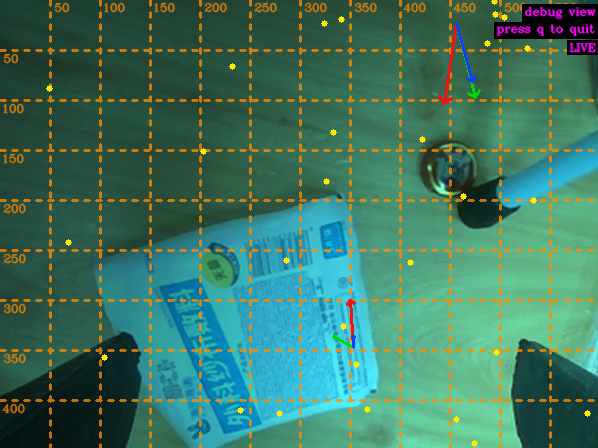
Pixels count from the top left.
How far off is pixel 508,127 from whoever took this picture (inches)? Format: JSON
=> {"answer_in": 12.2}
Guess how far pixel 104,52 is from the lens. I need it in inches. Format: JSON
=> {"answer_in": 10.8}
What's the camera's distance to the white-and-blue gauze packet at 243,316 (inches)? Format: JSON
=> {"answer_in": 11.1}
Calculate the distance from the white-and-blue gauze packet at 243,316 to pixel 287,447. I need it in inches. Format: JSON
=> {"answer_in": 3.0}
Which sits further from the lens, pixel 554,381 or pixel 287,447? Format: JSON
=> {"answer": "pixel 287,447"}
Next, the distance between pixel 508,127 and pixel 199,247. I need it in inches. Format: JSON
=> {"answer_in": 6.1}
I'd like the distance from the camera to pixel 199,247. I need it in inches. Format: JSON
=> {"answer_in": 10.8}
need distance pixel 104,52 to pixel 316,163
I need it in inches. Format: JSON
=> {"answer_in": 3.9}
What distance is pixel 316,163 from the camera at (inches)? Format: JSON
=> {"answer_in": 11.7}
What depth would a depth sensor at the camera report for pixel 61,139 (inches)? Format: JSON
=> {"answer_in": 10.9}
